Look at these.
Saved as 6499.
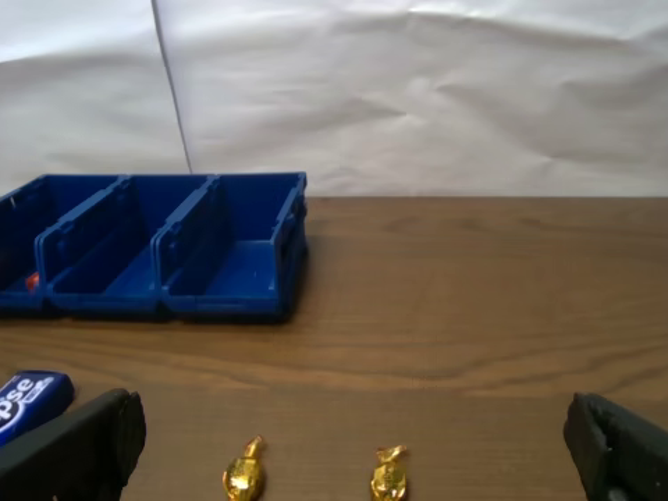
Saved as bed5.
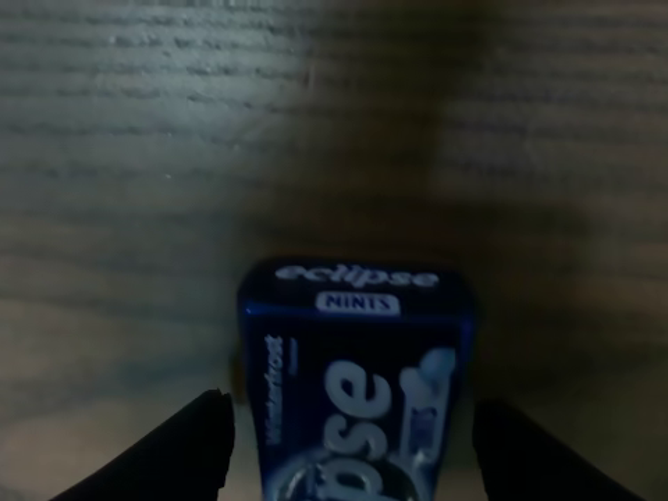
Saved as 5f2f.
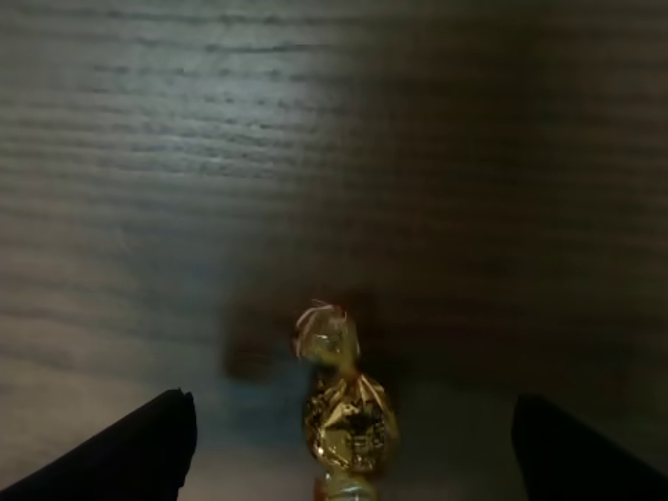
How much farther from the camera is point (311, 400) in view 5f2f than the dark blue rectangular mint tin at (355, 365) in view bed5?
3 cm
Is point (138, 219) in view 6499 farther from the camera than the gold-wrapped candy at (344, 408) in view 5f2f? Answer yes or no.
yes
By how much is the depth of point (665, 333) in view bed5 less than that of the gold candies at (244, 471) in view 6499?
17 cm
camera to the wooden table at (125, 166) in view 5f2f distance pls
10 cm
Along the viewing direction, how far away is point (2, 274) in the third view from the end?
45 cm
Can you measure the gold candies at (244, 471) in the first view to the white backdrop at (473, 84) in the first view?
46 cm
